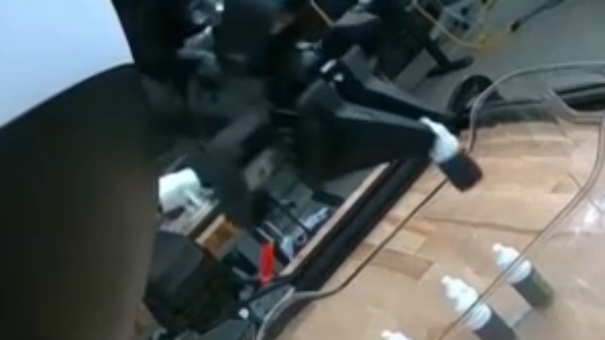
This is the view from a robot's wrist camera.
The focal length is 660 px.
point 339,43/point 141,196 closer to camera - Point 141,196.
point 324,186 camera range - 408 mm.
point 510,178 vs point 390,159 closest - Point 390,159.
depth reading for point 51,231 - 123 mm.
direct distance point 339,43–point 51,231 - 317 mm.
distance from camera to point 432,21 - 4663 mm.
